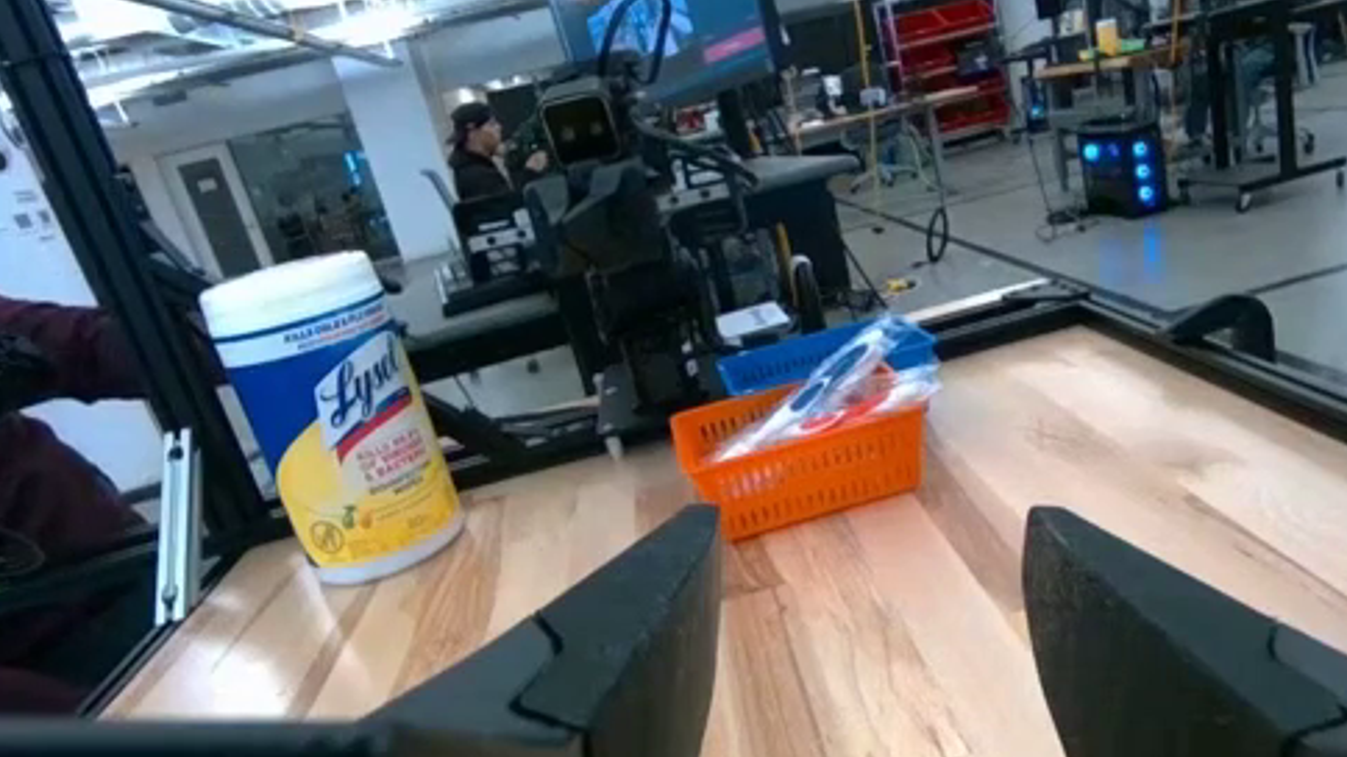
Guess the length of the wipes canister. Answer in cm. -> around 21.1 centimeters
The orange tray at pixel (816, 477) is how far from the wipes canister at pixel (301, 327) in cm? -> Estimated: 33.1 centimeters.
